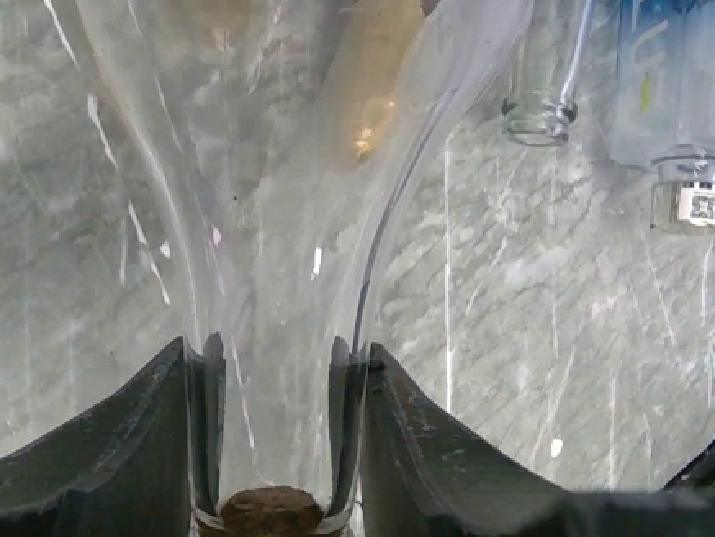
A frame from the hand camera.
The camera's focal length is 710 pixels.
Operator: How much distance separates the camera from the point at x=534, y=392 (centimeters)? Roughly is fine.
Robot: 38 centimeters.
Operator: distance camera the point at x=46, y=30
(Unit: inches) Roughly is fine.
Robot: 10 inches.
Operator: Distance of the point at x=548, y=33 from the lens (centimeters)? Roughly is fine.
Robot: 32 centimeters.
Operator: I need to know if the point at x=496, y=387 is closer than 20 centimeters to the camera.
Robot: No.
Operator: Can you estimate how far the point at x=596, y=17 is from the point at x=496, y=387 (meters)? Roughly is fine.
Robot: 0.22 meters.
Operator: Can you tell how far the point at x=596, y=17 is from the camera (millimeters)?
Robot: 409 millimeters.
